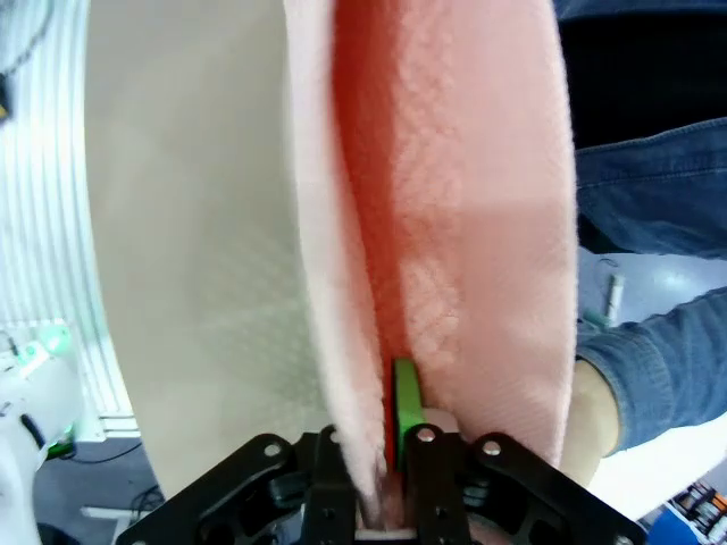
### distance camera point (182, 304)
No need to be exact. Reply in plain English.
The camera is 48 centimeters from point (182, 304).

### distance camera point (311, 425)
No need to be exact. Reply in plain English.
The camera is 56 centimeters from point (311, 425).

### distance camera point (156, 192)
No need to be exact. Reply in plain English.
The camera is 43 centimeters from point (156, 192).

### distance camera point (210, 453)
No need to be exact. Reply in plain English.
The camera is 54 centimeters from point (210, 453).

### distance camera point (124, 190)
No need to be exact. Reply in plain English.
The camera is 42 centimeters from point (124, 190).

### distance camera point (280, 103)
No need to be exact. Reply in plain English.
The camera is 44 centimeters from point (280, 103).

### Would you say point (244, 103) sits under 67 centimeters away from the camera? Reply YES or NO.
YES

